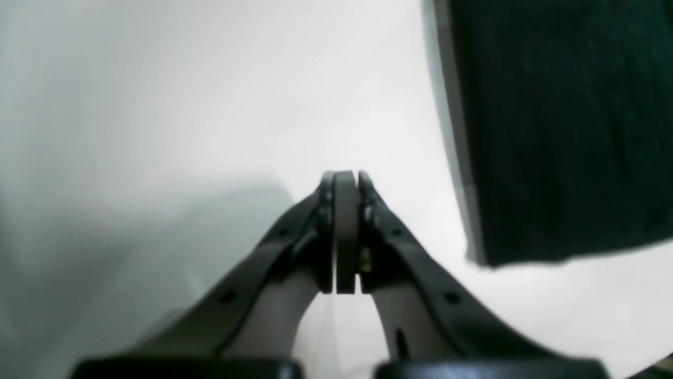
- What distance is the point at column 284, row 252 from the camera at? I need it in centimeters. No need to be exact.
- approx. 8 cm
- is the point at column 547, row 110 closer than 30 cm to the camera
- yep
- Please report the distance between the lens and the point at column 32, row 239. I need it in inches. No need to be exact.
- approx. 5 in
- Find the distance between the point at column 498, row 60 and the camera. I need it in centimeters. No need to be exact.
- approx. 18 cm
